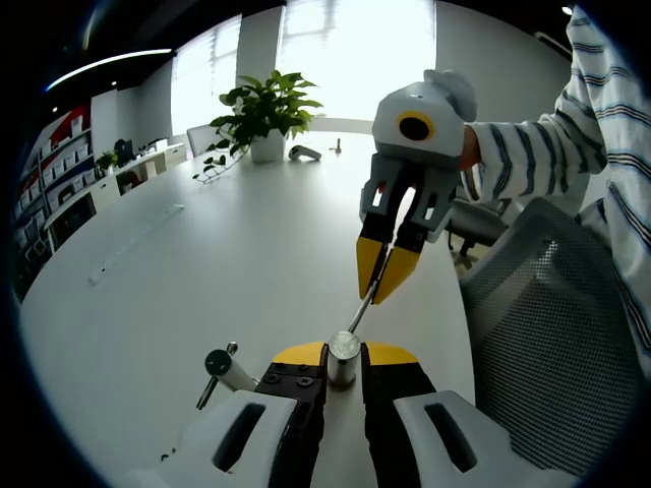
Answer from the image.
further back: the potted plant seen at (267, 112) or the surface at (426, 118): the potted plant seen at (267, 112)
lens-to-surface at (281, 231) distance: 33.9 cm
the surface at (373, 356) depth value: 9.1 cm
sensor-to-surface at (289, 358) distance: 9.0 cm
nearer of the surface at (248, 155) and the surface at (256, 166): the surface at (256, 166)
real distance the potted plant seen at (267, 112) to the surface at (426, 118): 68.8 cm
